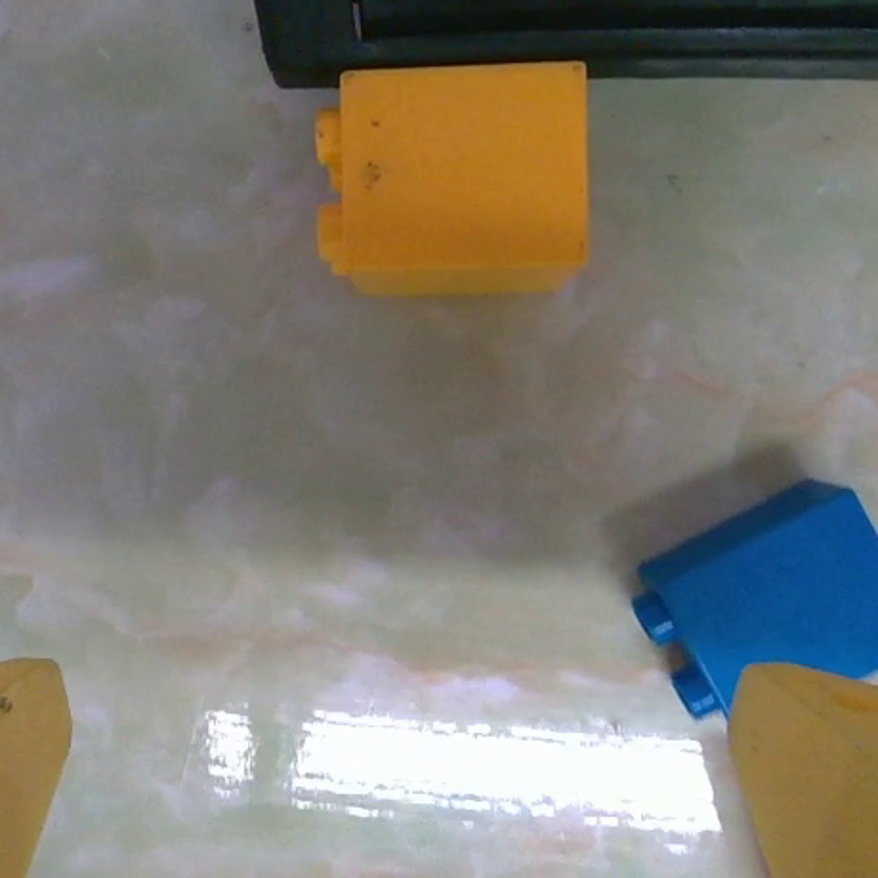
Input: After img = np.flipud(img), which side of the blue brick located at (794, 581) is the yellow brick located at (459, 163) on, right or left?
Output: left
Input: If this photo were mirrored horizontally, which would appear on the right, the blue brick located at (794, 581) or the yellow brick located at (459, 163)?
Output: the yellow brick
